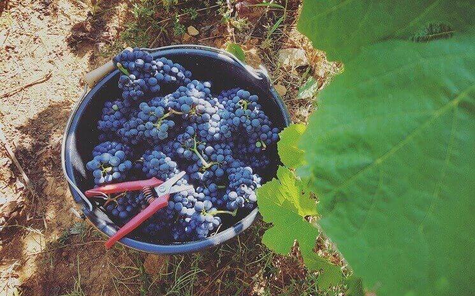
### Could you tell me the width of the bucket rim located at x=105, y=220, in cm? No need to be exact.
31 centimeters

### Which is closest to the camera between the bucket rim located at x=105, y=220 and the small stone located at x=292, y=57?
The bucket rim

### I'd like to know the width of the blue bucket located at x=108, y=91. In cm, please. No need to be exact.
32 centimeters

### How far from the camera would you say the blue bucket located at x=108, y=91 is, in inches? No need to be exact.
36 inches

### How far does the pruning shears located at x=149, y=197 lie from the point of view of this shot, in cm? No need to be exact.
83 centimeters

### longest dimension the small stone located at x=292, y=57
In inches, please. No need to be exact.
2 inches

